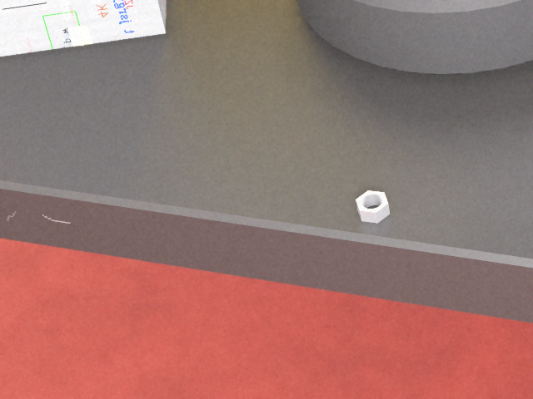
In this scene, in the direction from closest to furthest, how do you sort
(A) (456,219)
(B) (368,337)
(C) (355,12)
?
(A) (456,219) < (C) (355,12) < (B) (368,337)

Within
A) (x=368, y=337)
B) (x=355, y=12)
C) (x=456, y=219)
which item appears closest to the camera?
(x=456, y=219)

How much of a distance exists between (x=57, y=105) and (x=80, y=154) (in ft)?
0.098

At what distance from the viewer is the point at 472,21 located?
64.9 cm

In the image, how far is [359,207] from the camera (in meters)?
0.622

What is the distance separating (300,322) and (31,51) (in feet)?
2.912

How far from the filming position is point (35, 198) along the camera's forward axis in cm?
66.5

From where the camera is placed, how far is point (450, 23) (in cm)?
65.0

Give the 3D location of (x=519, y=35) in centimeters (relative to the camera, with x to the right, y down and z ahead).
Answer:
(8.6, -5.6, 65.5)

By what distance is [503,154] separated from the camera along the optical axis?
63.8cm

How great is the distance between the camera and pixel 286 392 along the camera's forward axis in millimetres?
1530

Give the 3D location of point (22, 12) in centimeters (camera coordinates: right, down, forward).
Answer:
(-9.0, -6.9, 70.5)

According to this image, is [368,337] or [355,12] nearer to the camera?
[355,12]

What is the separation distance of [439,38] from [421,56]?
0.035ft

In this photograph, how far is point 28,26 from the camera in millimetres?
709

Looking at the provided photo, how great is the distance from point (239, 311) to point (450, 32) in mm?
966

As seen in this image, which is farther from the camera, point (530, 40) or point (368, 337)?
point (368, 337)

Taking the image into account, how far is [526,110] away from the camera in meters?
0.651

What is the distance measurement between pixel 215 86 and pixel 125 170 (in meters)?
0.050

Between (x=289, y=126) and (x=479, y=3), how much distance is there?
7.8cm

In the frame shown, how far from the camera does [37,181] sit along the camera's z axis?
66.5 centimetres

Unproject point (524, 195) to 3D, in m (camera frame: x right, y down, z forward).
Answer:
(0.084, -0.001, 0.622)

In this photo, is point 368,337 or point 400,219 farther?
point 368,337
